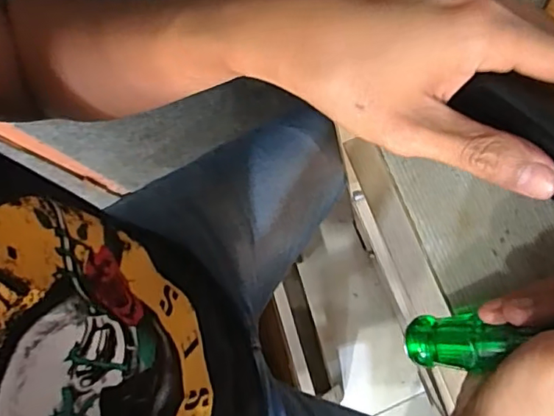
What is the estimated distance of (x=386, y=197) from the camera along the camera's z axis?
0.571 m

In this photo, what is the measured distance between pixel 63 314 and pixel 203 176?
1.248 ft

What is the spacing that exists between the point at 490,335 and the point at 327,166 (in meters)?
0.465

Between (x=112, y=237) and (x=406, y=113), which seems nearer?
(x=406, y=113)

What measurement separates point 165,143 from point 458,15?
839mm

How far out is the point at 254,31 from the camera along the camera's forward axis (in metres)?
0.226

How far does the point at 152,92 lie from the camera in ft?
1.083

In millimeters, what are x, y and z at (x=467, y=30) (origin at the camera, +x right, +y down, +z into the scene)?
(74, -69, 187)

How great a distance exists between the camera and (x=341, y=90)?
21.5 centimetres

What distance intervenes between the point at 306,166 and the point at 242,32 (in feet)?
1.490

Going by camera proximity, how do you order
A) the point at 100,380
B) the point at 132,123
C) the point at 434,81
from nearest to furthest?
the point at 434,81 < the point at 100,380 < the point at 132,123

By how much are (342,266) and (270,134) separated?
0.566m

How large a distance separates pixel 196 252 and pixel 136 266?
0.202 meters

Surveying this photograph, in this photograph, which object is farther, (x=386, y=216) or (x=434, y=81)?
(x=386, y=216)

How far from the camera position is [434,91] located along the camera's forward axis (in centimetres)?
21.0

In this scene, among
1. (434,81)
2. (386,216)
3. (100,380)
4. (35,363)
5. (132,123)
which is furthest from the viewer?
(132,123)

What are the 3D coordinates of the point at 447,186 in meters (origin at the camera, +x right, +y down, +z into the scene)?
(0.101, -0.013, 0.295)

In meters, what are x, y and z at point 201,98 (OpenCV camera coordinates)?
(-0.121, -0.188, 0.892)

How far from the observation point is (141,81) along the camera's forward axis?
31.4 cm

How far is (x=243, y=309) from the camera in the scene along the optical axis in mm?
609

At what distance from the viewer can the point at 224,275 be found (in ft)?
1.972

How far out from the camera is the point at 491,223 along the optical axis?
0.285 meters

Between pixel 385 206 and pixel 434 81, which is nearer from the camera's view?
pixel 434 81
